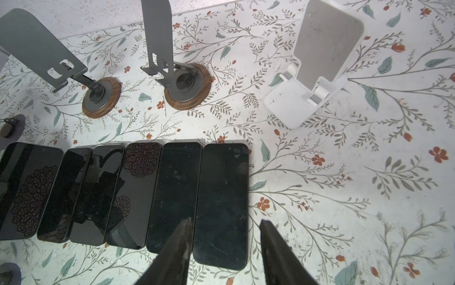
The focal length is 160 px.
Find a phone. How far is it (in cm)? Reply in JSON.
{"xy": [220, 242], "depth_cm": 20.0}
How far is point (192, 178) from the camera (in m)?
0.234
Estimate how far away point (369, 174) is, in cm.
19.4
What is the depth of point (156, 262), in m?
0.063
